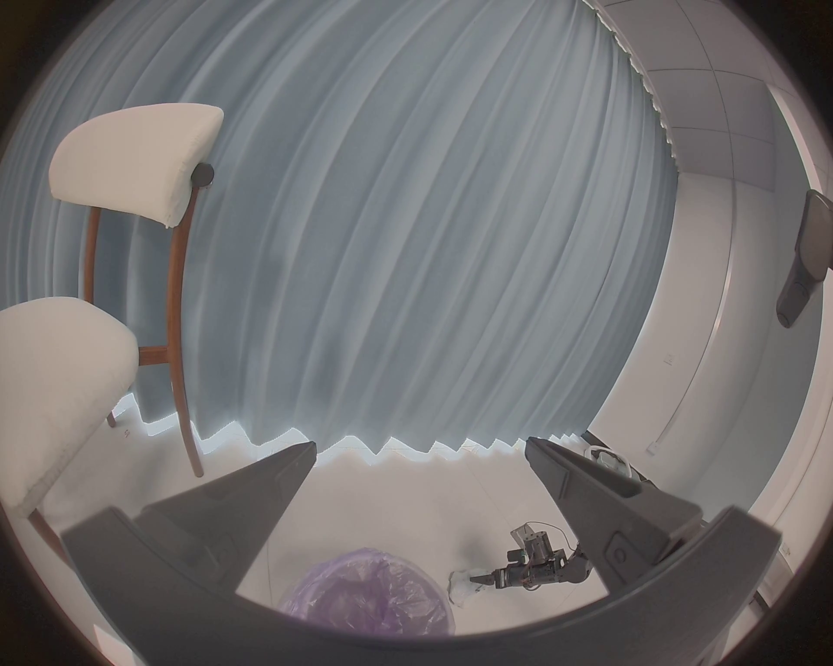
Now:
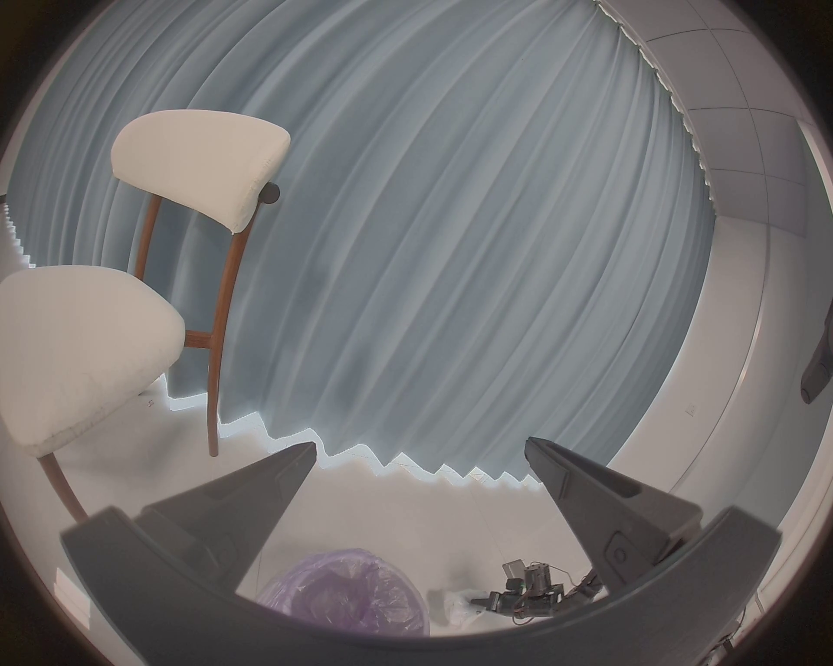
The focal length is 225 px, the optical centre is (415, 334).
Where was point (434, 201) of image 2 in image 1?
[390, 169]
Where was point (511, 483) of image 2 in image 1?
[504, 449]
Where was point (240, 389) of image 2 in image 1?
[213, 399]
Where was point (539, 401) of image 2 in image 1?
[521, 365]
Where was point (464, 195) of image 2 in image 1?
[421, 160]
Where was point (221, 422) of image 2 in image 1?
[201, 438]
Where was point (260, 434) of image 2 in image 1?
[243, 444]
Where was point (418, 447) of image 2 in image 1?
[406, 428]
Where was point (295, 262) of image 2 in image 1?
[247, 253]
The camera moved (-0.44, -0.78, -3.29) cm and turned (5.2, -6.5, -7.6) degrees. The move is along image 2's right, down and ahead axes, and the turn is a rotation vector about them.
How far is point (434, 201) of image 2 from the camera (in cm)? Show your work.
Match in image 1: (390, 169)
Lens distortion: too large to triangulate
Estimated depth ≈ 52.6 cm
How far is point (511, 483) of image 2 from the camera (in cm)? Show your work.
Match in image 1: (504, 449)
Lens distortion: too large to triangulate
Estimated depth ≈ 101.0 cm
